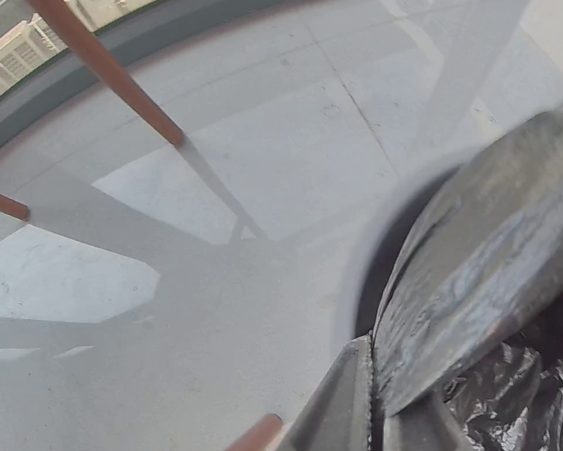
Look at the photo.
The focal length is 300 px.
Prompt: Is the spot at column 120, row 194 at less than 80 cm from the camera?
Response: yes

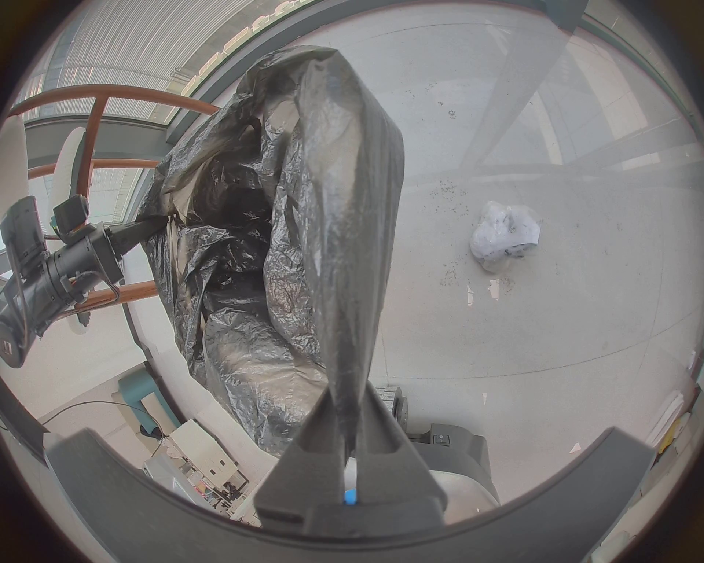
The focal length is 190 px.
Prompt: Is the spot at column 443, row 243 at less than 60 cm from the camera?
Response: yes

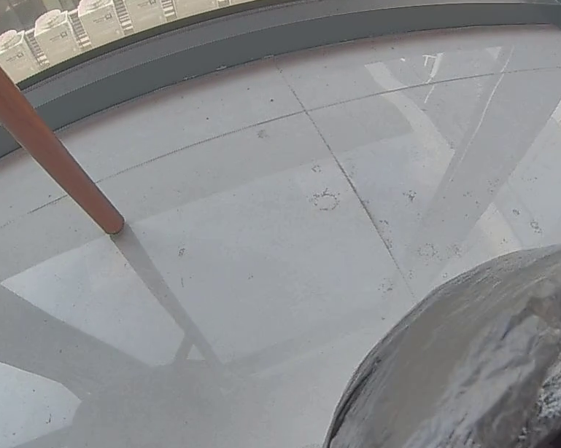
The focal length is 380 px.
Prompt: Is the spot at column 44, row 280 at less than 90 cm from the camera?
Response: yes

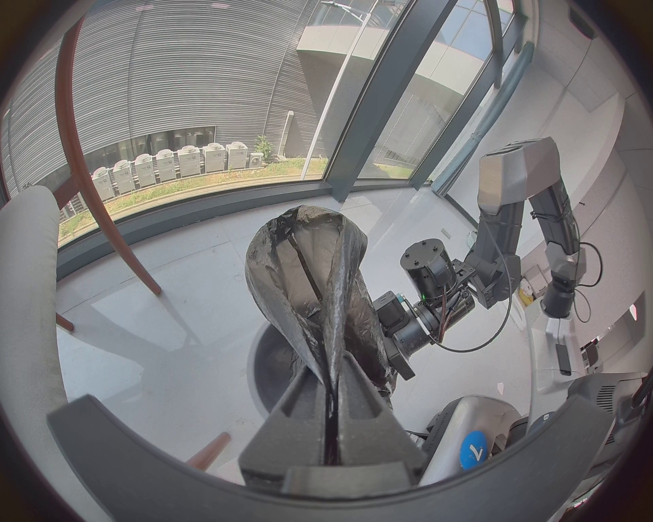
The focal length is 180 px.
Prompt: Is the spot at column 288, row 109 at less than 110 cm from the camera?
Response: yes

